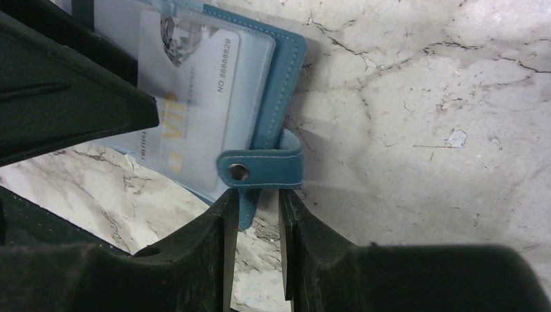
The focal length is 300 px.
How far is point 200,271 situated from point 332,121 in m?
0.10

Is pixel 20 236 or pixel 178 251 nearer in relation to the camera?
pixel 178 251

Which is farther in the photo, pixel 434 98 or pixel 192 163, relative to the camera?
pixel 192 163

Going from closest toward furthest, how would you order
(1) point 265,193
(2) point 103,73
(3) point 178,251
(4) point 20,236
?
(3) point 178,251 < (2) point 103,73 < (1) point 265,193 < (4) point 20,236

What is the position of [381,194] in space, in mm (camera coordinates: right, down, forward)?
(52, 19, 147)

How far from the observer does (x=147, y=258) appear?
6.4 centimetres

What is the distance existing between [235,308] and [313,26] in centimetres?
19.3

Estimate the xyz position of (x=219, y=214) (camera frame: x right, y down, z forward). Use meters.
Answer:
(-0.020, 0.021, 0.106)

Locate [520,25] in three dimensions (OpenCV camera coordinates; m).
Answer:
(0.088, -0.047, 0.107)

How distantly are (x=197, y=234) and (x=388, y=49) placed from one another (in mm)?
105

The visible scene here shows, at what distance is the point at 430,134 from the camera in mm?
130

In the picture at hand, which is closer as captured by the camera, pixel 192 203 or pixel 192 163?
pixel 192 163

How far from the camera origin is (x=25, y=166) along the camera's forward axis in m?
0.26

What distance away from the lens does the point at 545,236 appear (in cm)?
12.6

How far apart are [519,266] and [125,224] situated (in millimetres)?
250

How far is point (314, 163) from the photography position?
0.508 ft

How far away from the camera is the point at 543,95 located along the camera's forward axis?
0.11m

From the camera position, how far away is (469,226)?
0.14 meters

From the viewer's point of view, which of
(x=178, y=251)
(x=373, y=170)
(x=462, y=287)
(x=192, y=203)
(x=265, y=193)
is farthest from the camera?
(x=192, y=203)

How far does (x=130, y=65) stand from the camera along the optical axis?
155mm

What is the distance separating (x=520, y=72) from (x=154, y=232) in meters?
0.23

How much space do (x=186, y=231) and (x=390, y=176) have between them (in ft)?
0.32

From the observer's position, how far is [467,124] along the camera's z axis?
12.3cm
